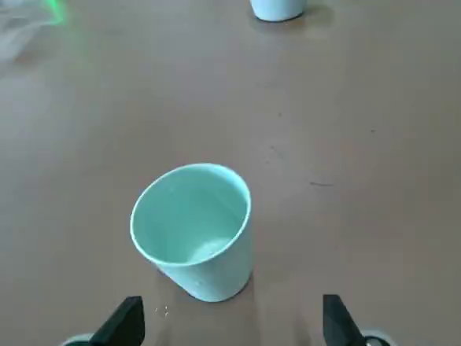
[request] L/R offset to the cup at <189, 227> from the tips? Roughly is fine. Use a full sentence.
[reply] The horizontal offset in the image from the tool tip to the cup at <189, 227> is 4 centimetres to the left.
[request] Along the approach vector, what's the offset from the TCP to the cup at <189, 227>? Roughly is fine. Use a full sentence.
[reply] Counting only the direction the gripper points, the cup at <189, 227> is ahead of the jaw tips by 10 centimetres.
